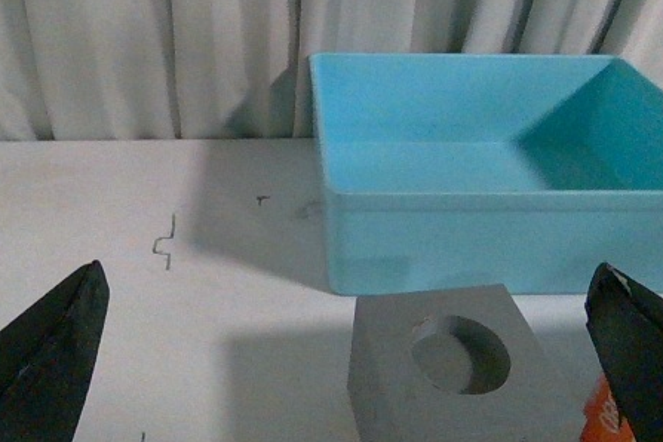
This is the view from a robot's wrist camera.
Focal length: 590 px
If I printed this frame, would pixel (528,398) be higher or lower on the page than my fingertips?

lower

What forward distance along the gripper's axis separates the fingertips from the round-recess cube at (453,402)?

about 10.2 centimeters

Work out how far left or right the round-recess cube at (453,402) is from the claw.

right: 7.2 centimeters

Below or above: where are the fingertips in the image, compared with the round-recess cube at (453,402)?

above

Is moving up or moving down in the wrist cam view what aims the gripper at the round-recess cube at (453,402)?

down

